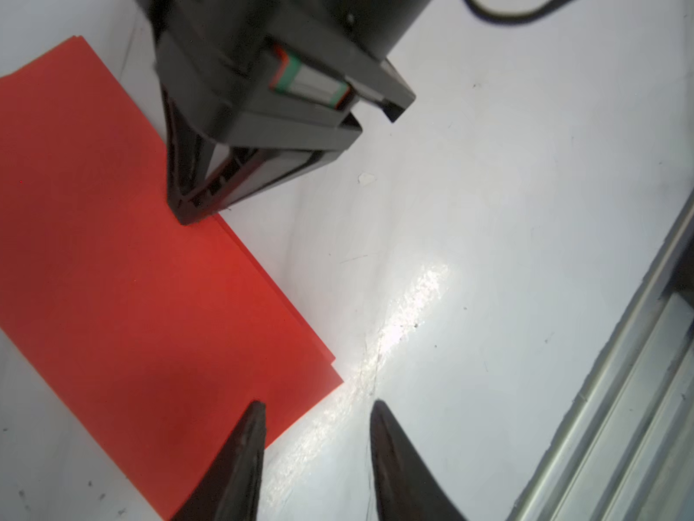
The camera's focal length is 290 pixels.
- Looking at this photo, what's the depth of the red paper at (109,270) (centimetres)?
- around 12.5 cm
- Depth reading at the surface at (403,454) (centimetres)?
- around 7.3 cm
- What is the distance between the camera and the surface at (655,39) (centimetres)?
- around 23.0 cm
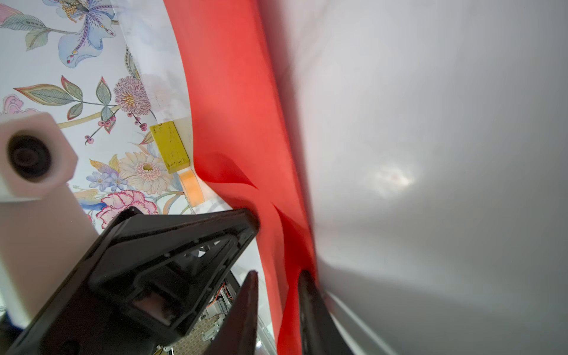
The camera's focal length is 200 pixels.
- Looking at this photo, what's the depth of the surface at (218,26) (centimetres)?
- around 6.4 cm
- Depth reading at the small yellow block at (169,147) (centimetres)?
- around 26.7 cm
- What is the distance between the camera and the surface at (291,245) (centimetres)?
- around 9.3 cm
